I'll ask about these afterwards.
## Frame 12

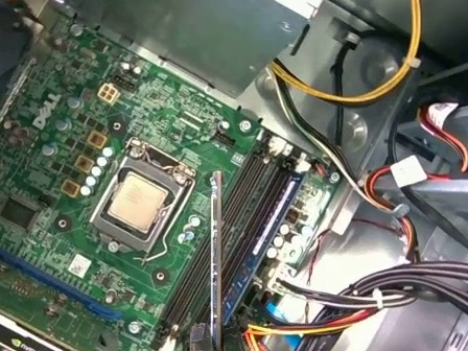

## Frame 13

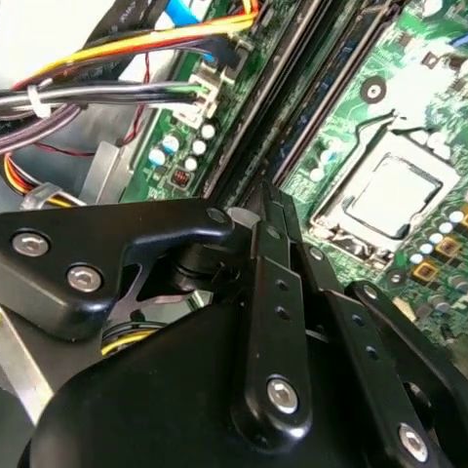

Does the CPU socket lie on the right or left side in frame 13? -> right
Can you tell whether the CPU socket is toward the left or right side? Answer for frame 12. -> left
